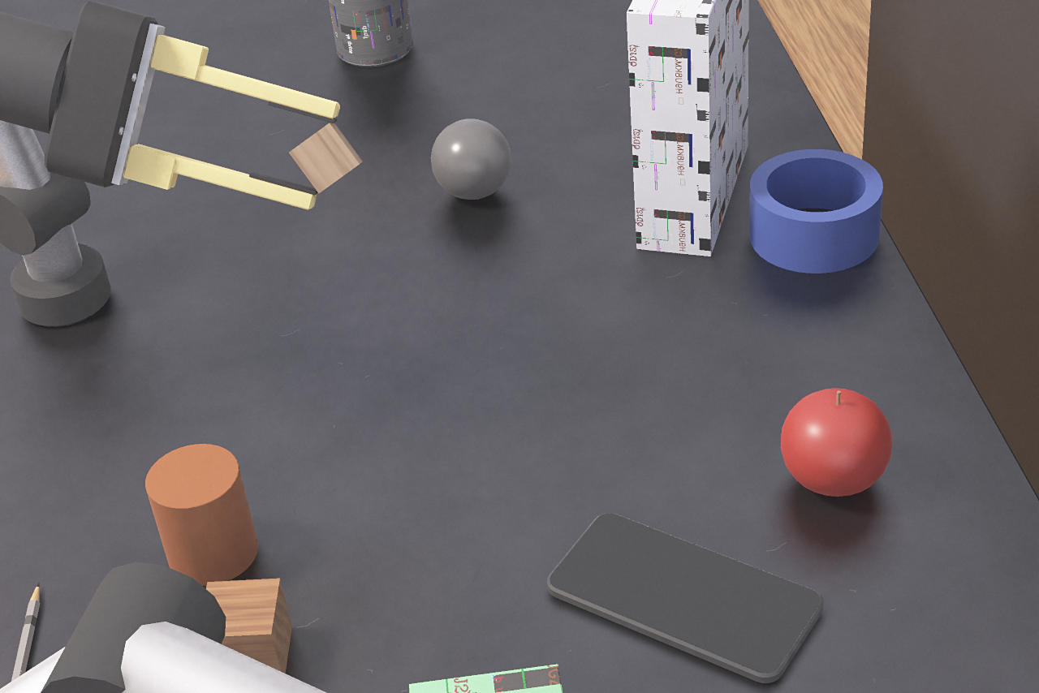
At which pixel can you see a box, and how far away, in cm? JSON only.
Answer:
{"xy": [687, 118], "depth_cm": 124.3}

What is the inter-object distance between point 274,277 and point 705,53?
1.277 feet

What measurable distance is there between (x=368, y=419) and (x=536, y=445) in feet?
0.41

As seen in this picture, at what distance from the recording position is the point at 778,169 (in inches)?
52.10

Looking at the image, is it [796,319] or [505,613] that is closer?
[505,613]

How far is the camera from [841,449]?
1.06 metres

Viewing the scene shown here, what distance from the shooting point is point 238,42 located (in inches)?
65.21

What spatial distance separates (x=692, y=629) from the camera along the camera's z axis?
3.315ft

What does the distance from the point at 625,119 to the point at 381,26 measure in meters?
0.26

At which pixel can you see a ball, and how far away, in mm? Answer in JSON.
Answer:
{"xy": [471, 159], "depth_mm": 1360}

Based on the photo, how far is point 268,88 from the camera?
1.05m

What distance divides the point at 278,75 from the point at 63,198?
0.38 metres

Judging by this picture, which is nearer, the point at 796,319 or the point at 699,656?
the point at 699,656

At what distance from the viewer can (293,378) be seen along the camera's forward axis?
1240 millimetres

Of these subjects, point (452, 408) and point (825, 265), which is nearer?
point (452, 408)

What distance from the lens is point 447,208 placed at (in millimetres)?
1400

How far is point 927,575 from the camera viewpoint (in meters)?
1.04

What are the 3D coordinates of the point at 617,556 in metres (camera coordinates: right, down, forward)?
(0.062, 0.133, 1.062)

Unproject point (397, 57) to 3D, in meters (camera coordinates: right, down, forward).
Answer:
(-0.116, -0.275, 1.595)
